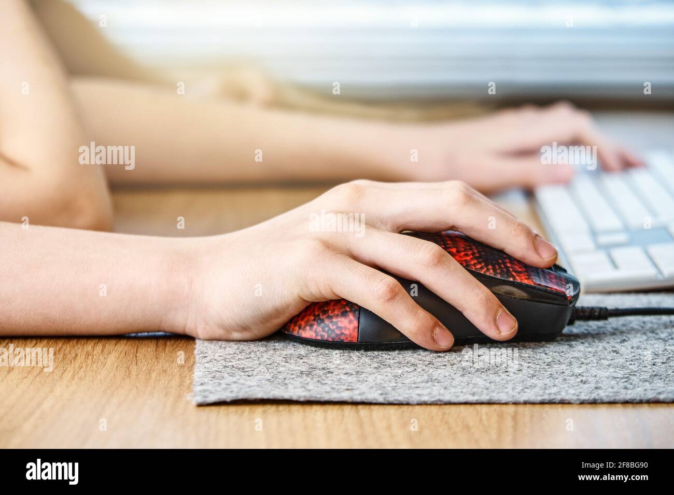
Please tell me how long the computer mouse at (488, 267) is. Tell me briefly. Around 11.8 cm long.
